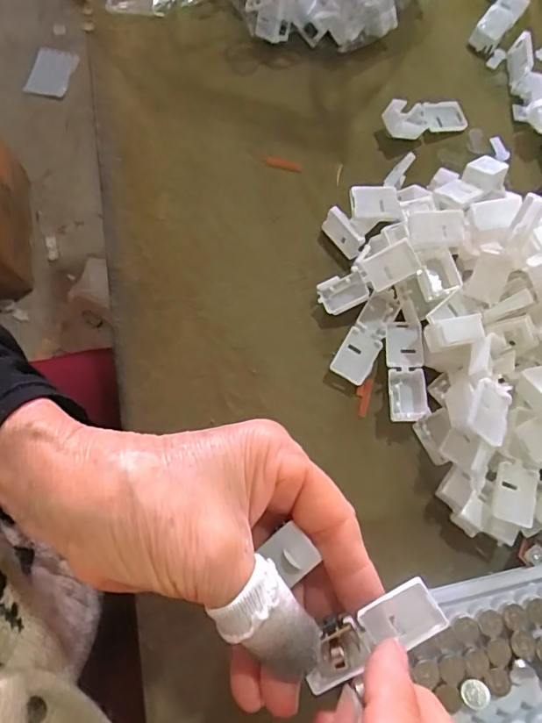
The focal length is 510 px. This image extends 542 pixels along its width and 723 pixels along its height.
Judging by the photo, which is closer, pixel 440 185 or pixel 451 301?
pixel 451 301

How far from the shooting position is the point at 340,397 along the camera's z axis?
282 millimetres

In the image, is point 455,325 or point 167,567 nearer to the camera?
point 167,567

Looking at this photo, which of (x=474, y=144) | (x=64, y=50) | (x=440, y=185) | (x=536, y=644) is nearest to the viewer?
(x=536, y=644)

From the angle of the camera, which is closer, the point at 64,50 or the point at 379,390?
the point at 379,390

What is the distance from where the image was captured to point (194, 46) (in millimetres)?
343

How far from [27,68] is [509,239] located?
1.452m

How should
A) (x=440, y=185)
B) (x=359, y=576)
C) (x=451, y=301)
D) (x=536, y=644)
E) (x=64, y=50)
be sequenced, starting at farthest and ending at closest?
(x=64, y=50), (x=440, y=185), (x=451, y=301), (x=536, y=644), (x=359, y=576)

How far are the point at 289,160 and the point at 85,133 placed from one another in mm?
1074

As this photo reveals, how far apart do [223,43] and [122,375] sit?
0.240 metres

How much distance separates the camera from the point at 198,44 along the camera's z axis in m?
0.345

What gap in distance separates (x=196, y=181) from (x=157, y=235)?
0.043m

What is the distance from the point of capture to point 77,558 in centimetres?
18.1

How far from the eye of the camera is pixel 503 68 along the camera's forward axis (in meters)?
0.355

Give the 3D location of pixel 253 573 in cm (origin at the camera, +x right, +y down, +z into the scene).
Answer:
(-0.6, 7.2, 17.3)

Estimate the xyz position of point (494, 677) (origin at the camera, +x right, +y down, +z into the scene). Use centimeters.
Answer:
(9.7, 13.7, 22.1)

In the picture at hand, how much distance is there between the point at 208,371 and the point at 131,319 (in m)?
0.053

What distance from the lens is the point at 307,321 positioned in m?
0.294

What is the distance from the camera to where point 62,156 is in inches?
45.83

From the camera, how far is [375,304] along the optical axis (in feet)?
0.965

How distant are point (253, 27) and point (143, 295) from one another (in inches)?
8.23

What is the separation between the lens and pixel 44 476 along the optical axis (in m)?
0.177

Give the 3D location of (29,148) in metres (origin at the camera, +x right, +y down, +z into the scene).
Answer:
(-0.536, -0.472, 1.130)
